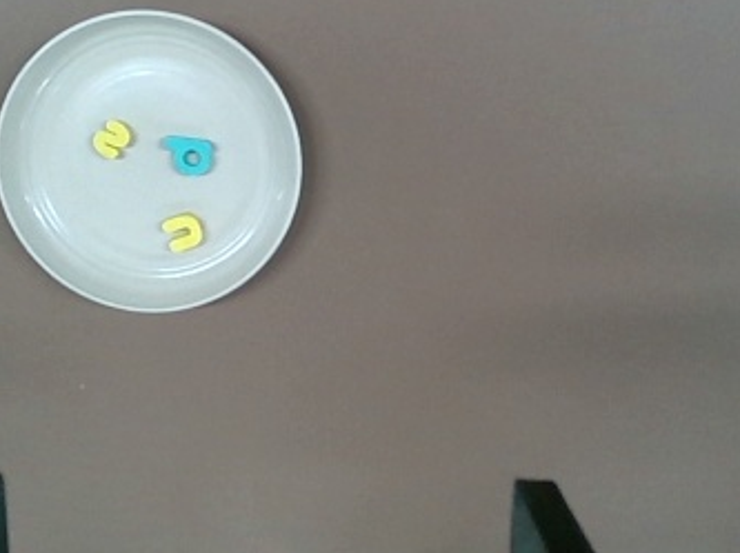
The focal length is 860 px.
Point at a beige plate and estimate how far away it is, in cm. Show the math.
Position in the image: (52, 203)
Opposite edges: (148, 12), (148, 312)
Size in the image = 312 − 12 = 300 px
True size ≈ 19.9 cm
Distance from the camera = focal length × true size ÷ size in the image = 860 × 19.9 ÷ 300 = 57.0 cm
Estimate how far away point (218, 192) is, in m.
0.576
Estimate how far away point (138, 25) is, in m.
0.547
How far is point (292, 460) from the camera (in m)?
0.622
